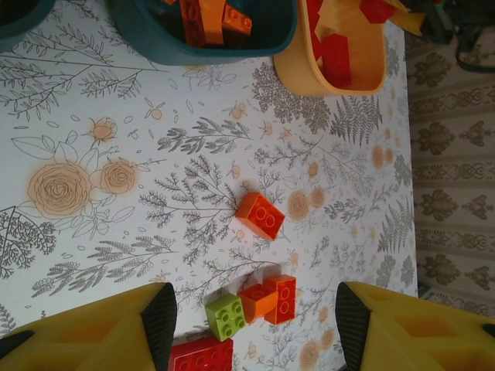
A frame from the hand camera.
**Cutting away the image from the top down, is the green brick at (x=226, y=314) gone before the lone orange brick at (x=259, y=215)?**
no

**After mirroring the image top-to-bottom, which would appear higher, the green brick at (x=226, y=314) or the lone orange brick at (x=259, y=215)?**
the green brick

